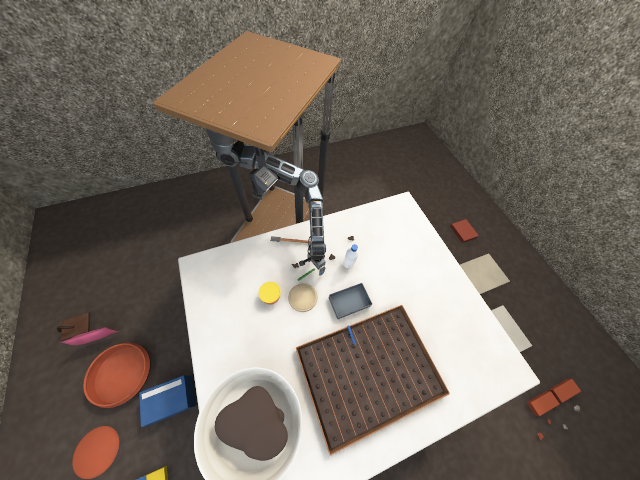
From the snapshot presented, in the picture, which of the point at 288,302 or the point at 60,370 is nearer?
the point at 288,302

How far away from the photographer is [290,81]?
1233mm

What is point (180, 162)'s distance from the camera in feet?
8.52

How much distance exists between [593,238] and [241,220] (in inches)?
118.29

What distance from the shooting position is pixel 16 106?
5.816 feet

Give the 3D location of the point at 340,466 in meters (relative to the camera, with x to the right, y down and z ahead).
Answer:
(0.085, 0.939, 1.065)

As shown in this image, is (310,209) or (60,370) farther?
(60,370)

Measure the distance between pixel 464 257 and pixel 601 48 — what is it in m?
1.70

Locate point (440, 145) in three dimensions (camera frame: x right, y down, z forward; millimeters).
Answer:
(1503, -1179, 3207)

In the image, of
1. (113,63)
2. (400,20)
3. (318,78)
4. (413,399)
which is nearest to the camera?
(413,399)

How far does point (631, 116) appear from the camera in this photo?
168.8cm

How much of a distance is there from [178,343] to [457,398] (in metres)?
1.86

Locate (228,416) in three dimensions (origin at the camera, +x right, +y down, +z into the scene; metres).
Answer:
(-0.362, 0.699, 1.018)

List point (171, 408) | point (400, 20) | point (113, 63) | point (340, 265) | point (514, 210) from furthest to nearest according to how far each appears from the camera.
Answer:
point (514, 210) > point (400, 20) > point (113, 63) > point (171, 408) > point (340, 265)

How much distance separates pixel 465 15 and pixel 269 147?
271.1 cm

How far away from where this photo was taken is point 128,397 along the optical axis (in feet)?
5.56

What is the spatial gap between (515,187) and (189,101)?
9.442 feet

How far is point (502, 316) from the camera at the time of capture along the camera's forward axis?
2.15 metres

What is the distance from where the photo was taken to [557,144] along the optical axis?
211.3 cm

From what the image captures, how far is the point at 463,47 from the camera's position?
262.3 cm

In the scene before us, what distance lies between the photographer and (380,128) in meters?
3.22

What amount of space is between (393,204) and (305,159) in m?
1.53
